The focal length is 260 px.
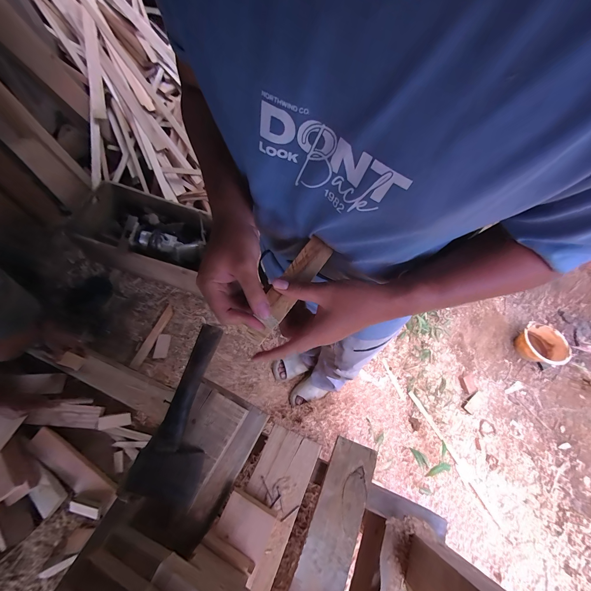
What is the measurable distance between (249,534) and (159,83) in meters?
1.98

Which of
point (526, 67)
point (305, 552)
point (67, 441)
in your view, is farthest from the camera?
point (67, 441)

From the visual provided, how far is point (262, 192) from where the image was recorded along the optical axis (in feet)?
1.01

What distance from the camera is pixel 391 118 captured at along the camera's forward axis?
0.18 m

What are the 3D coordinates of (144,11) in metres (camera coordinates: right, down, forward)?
(-0.914, -1.723, 1.575)

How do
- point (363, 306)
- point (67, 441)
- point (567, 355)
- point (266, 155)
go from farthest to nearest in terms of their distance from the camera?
point (567, 355) → point (67, 441) → point (363, 306) → point (266, 155)

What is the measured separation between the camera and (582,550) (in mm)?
1231

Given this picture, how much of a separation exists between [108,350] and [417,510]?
1.26 m

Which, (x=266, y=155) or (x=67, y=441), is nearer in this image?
(x=266, y=155)

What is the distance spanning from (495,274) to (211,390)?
47.0cm

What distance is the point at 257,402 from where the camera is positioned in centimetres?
112.3

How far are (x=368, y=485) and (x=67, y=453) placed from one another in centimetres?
118.1

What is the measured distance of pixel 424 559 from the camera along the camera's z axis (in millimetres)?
388

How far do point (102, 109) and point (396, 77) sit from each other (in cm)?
175.7

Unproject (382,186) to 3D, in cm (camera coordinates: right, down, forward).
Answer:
(7.5, -9.4, 22.4)

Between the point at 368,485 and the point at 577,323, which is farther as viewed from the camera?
the point at 577,323

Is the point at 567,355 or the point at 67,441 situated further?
the point at 567,355

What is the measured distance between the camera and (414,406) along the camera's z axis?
1412 mm

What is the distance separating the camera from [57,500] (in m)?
0.92

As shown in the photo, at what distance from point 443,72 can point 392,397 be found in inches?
58.83

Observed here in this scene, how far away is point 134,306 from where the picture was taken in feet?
4.16

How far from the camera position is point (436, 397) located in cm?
145.3

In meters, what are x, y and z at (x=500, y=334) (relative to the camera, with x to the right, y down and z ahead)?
(1.320, 0.254, 1.674)
